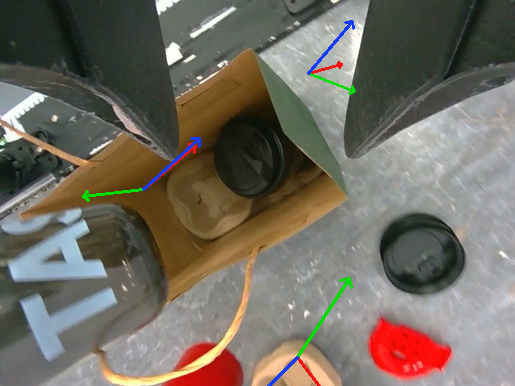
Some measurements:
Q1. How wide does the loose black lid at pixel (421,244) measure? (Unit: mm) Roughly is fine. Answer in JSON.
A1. {"value_mm": 92}

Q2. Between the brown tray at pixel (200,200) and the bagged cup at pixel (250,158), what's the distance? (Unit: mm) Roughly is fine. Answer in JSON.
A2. {"value_mm": 135}

